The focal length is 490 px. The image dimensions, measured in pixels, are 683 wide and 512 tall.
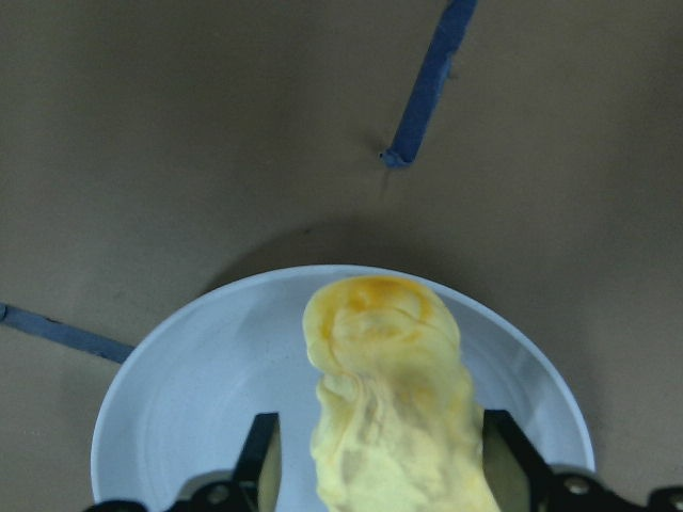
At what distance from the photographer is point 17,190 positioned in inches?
7.74

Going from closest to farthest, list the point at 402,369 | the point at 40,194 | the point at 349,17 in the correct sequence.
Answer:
the point at 402,369 < the point at 349,17 < the point at 40,194

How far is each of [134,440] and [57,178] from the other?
11.1 cm

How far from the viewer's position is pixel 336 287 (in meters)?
0.16

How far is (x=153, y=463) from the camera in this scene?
0.697ft

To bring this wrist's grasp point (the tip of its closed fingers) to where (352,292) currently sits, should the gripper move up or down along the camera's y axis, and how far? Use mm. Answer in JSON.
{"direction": "up", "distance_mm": 47}

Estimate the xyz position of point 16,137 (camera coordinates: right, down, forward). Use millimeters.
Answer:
(-129, -45, 191)

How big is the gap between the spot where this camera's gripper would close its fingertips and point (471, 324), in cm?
5.6

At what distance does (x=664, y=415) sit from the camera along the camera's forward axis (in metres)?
0.21

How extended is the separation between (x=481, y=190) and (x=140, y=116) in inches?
5.22

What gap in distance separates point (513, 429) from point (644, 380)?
110mm

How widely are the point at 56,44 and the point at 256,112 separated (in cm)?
7.8

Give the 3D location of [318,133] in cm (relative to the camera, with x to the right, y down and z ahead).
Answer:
(-1.1, -4.5, 18.5)

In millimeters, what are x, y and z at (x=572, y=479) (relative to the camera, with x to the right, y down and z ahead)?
(50, 50, 108)

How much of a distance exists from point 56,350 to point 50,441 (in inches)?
1.86

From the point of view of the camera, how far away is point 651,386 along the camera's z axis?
20.6 centimetres

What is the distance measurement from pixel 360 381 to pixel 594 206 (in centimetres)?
11.4

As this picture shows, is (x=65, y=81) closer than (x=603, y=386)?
Yes

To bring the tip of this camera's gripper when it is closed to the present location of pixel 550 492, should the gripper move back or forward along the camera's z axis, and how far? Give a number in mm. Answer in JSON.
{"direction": "back", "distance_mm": 54}

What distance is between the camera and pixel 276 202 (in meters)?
0.19

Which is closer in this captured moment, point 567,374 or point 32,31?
point 32,31

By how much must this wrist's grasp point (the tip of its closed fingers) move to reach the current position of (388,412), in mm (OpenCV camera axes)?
(1, -13, -16)

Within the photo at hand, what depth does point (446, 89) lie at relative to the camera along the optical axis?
0.588ft

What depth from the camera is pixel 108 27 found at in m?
0.18

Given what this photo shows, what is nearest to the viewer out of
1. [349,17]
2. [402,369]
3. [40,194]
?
[402,369]

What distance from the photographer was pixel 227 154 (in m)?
0.19
